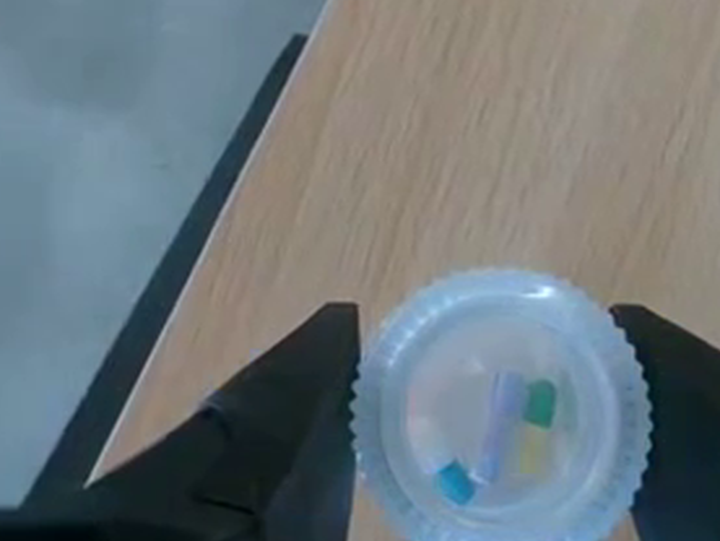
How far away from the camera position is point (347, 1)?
0.17 meters

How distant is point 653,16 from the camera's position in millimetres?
158

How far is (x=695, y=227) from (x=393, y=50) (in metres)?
0.07

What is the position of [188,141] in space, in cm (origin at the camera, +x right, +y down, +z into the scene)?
(-24.5, -18.7, 122.4)

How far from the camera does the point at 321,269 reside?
0.516 feet

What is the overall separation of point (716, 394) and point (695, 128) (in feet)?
0.29

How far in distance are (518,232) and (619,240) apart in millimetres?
18

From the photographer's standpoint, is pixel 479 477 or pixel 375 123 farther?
pixel 375 123

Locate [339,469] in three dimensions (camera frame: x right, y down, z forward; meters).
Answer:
(-0.002, 0.019, 0.086)

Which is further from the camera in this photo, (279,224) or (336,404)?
(279,224)

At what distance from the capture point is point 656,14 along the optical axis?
159 mm

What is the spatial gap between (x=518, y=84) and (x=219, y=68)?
3.737 feet

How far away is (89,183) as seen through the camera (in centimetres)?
124.0

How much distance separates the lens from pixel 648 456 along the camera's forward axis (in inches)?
3.48

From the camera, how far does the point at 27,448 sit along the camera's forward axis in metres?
1.16

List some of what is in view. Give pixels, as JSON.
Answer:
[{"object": "small clear medicine bottle", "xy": [500, 425]}]

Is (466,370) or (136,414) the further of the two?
(136,414)

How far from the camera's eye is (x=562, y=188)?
15.4cm
